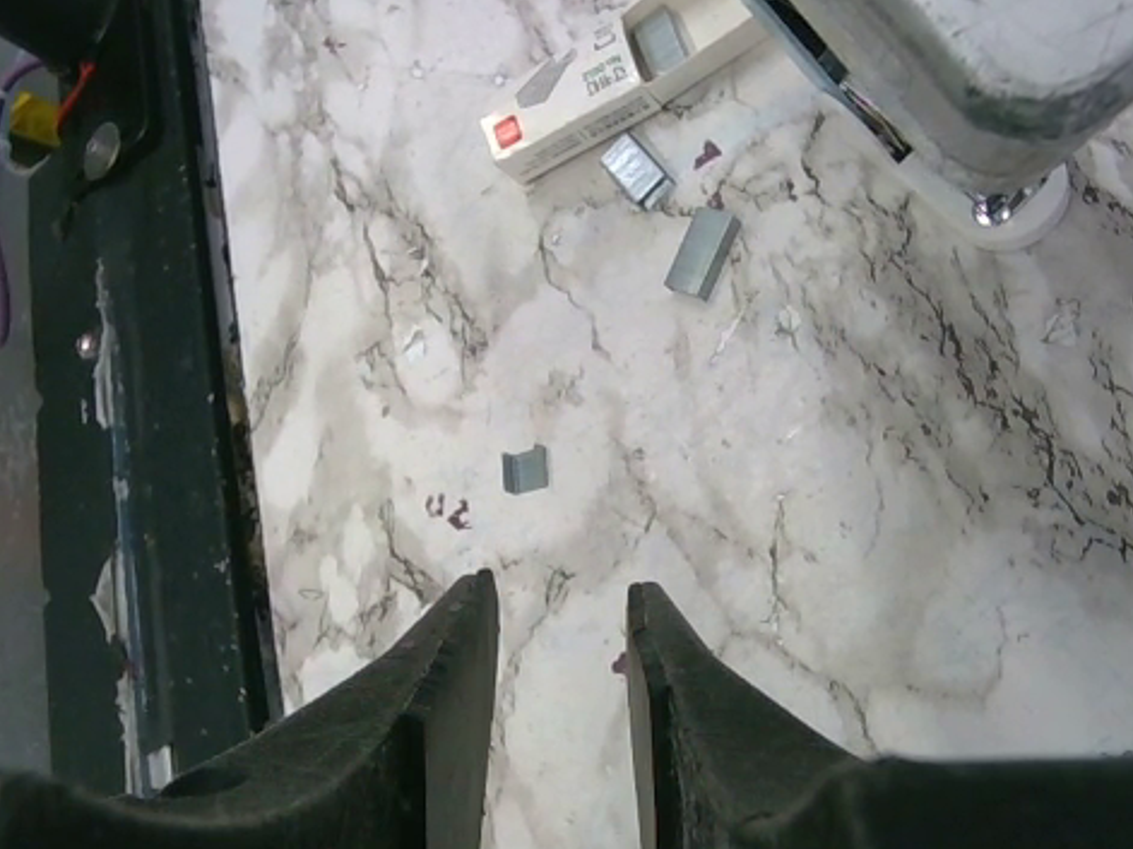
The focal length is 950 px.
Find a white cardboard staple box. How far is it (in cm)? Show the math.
Pixel: (674, 37)
Edge pixels: (591, 40), (645, 117)
Size in pixels = √((645 − 591)² + (117 − 40)²) = 94 px
True size ≈ 2.8 cm
Depth = focal length × true size / size in pixels = 950 × 2.8 / 94 = 28.3 cm
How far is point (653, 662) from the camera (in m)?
0.108
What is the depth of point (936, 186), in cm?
24.3
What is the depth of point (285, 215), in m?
0.388
